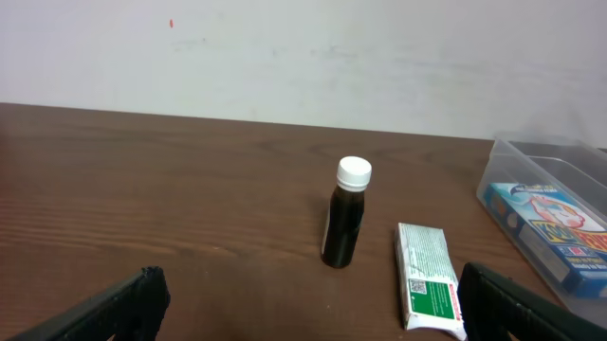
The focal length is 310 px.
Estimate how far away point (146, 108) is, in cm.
58.9
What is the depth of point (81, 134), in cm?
50.6
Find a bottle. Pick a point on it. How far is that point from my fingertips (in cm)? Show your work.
Where the fingertips would meet: pixel (303, 280), depth: about 9.5 cm
Bottle: pixel (346, 206), depth: about 28.1 cm
Forward = object depth - fingertip depth = 28.1 - 9.5 = 18.6 cm
Right of the fingertips: about 3.8 cm
Down from the fingertips: about -0.1 cm
Distance = sqrt(forward^2 + right^2 + down^2) = sqrt(18.6^2 + 3.8^2 + (-0.1)^2) = 19.0 cm
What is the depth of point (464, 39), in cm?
53.7
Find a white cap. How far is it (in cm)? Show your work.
Location: (355, 166)
Edge pixels: (350, 191), (357, 157)
Span in pixels = sqrt((357 - 350)^2 + (191 - 157)^2) = 35 px
Physical span: about 3.1 cm
Depth = focal length * physical span / span in pixels = 310 * 3.1 / 35 = 27.5 cm
